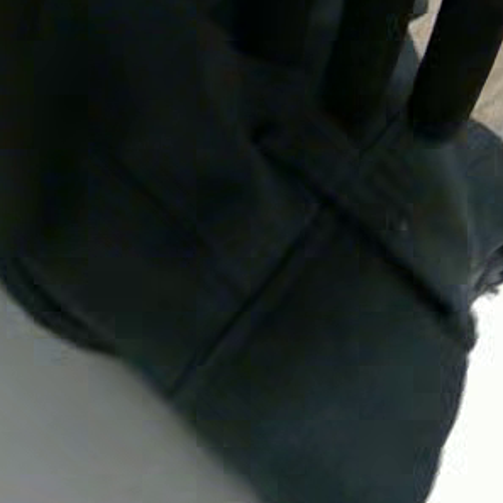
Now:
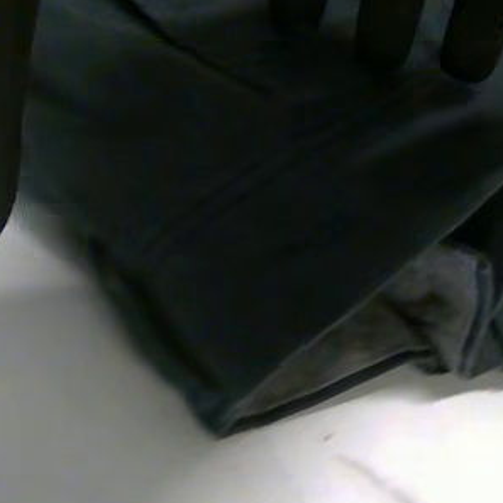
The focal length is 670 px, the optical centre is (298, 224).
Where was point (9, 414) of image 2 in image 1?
out of view
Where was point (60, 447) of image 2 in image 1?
out of view
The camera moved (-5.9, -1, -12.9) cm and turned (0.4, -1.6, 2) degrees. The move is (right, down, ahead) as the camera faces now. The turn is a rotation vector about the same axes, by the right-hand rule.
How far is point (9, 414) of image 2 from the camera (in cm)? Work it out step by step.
Same point in image 1: out of view, so can't triangulate
Depth ~ 18.0 cm
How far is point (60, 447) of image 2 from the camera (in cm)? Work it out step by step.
Same point in image 1: out of view, so can't triangulate
Depth ~ 18.3 cm
